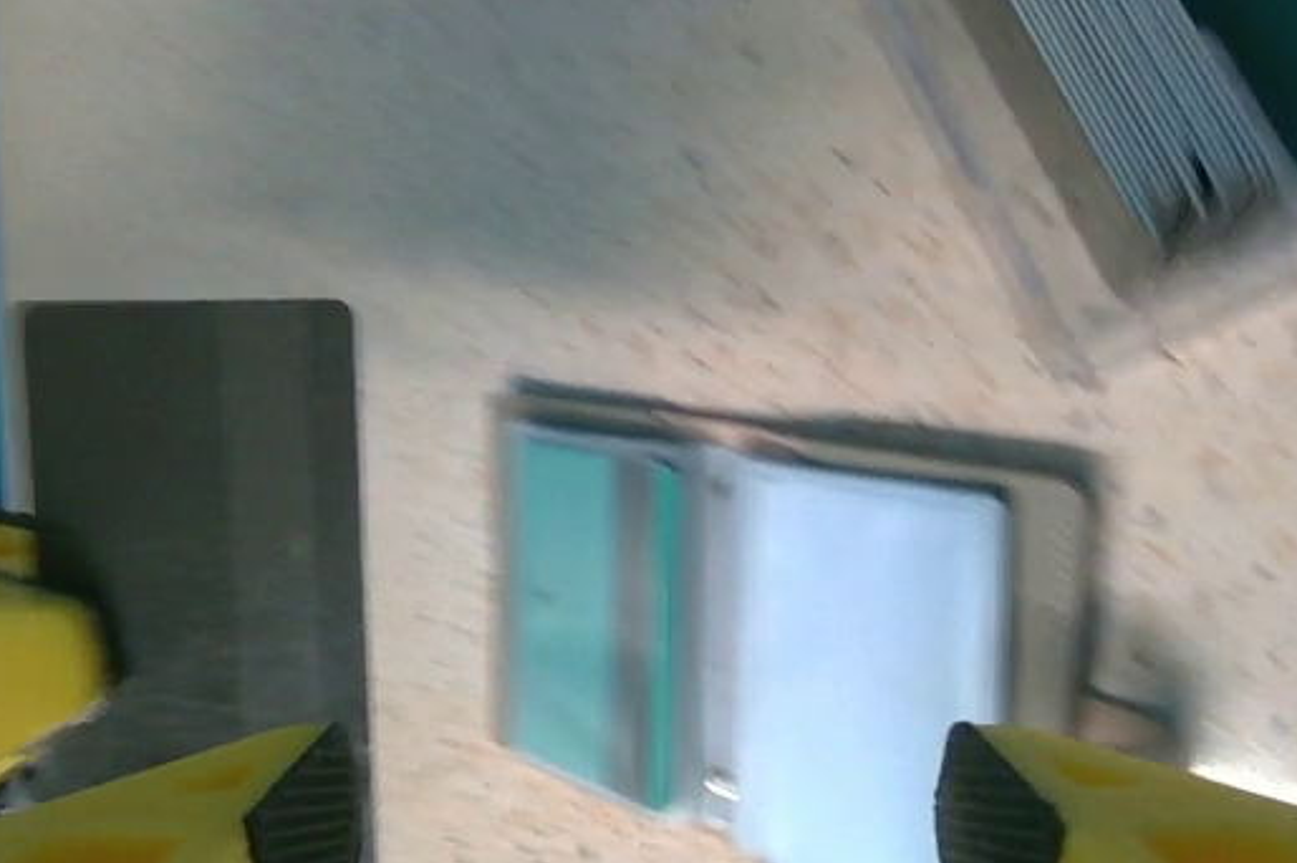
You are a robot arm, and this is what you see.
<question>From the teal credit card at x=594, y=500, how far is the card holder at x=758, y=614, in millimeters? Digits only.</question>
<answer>50</answer>
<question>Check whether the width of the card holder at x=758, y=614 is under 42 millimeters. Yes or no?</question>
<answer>no</answer>
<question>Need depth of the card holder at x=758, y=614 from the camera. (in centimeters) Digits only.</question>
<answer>21.8</answer>
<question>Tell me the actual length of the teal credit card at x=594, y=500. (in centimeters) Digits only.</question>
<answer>8.9</answer>
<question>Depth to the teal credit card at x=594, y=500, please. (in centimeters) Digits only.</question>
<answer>24.3</answer>
